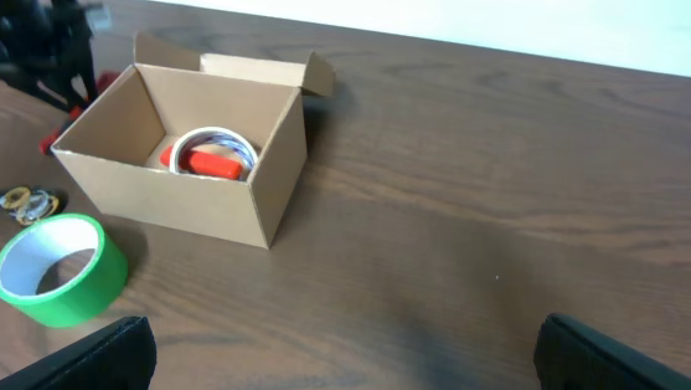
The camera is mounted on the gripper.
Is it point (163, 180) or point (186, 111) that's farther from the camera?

Point (186, 111)

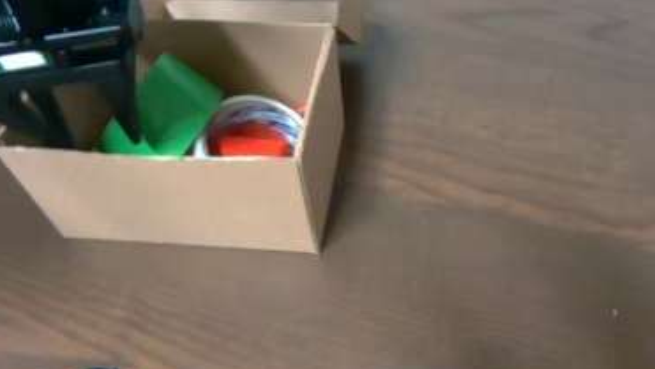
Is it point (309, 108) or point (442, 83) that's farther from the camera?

Point (442, 83)

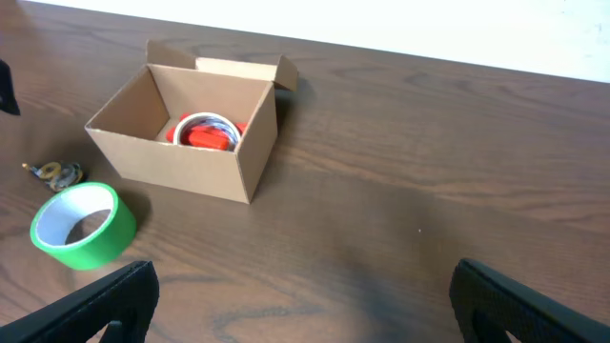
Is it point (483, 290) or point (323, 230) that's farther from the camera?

Point (323, 230)

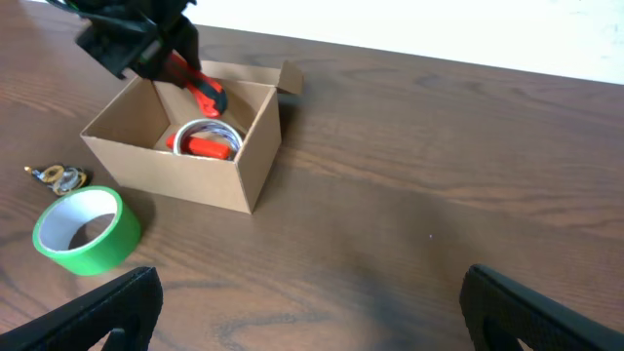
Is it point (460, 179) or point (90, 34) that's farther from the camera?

Point (460, 179)

